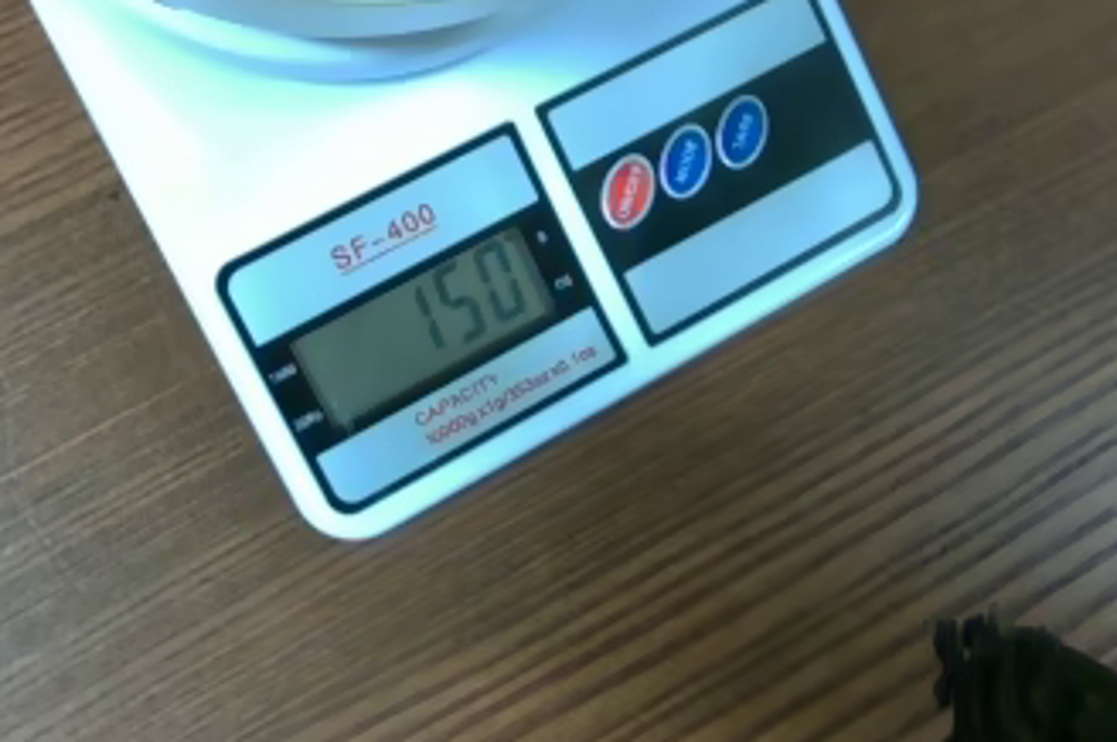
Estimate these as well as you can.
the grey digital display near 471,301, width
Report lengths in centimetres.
2.0 centimetres
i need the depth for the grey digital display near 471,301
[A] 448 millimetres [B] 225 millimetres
B
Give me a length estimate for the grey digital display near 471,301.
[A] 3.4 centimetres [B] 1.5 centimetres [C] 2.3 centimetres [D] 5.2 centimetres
D
